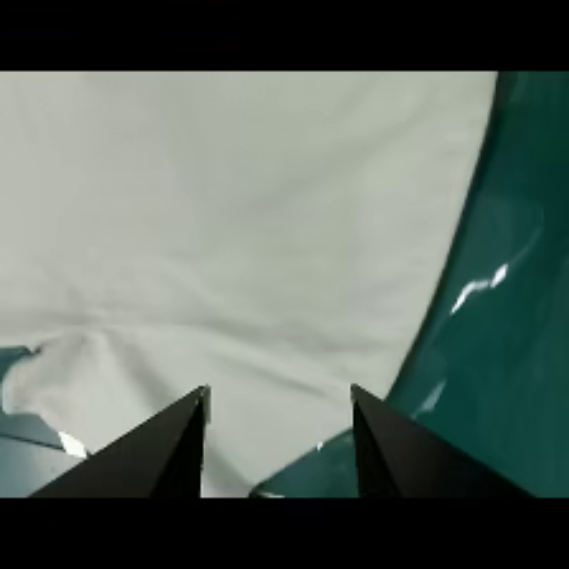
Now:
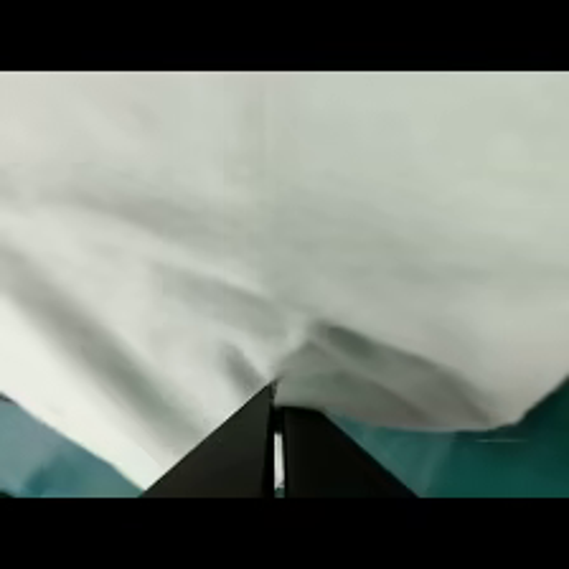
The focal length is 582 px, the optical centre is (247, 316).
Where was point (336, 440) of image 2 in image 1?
on the gripper
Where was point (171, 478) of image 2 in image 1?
on the gripper
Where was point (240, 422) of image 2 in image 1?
on the gripper
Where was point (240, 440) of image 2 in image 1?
on the gripper
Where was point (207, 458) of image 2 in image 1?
on the gripper
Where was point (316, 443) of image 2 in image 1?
on the gripper
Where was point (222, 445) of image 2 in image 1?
on the gripper
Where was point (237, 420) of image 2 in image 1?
on the gripper
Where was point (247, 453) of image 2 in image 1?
on the gripper
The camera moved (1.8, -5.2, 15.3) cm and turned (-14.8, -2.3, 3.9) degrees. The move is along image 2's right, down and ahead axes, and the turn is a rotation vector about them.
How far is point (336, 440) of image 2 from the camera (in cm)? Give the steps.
In image 1: it moves with the camera, so can't triangulate
Depth ≈ 12.6 cm
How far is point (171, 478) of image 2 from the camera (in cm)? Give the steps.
In image 1: it moves with the camera, so can't triangulate
Depth ≈ 11.0 cm
